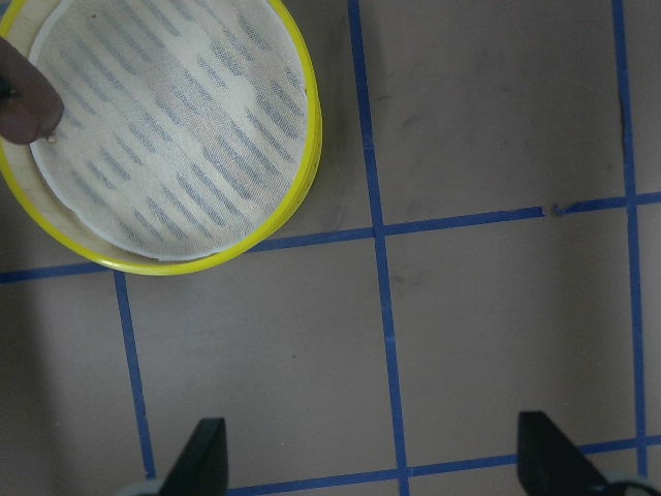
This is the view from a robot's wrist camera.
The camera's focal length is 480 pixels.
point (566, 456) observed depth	12 cm.
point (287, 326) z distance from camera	45 cm.
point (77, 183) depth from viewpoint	38 cm.
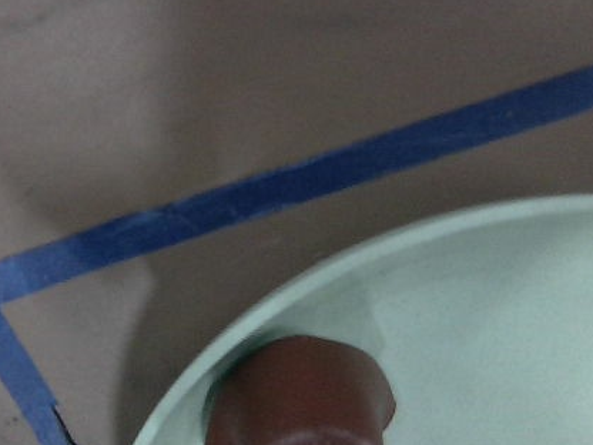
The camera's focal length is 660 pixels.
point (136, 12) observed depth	13 cm.
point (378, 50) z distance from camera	14 cm.
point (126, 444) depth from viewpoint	17 cm.
